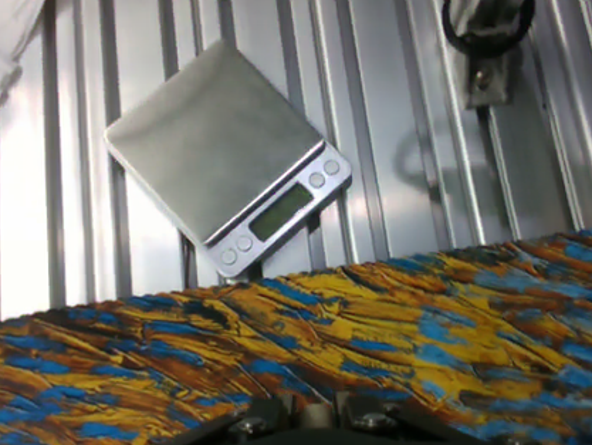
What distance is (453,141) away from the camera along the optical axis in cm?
40.9

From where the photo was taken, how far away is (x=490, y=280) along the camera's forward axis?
0.381 meters

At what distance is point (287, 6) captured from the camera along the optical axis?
17.41 inches

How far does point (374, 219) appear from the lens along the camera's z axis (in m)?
0.397

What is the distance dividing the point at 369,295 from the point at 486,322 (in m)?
0.070

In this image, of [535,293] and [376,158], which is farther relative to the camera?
[376,158]

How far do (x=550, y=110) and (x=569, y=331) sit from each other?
5.62 inches

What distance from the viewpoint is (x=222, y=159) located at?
1.295 feet

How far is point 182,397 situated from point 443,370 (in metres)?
0.152

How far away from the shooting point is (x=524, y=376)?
36.6cm

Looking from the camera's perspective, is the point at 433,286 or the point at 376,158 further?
the point at 376,158

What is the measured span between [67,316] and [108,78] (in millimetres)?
157

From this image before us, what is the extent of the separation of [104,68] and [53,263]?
13.3 centimetres

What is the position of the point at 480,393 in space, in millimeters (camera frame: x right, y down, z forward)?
(106, 98, 365)

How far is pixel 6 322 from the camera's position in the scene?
380mm

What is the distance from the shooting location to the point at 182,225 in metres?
0.386

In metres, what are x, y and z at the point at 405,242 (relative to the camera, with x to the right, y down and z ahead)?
(0.067, 0.012, 0.391)

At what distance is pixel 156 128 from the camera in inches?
15.84

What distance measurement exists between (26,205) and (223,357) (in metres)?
0.157

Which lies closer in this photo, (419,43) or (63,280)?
(63,280)

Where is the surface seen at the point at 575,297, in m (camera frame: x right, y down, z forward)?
(0.167, 0.045, 0.376)
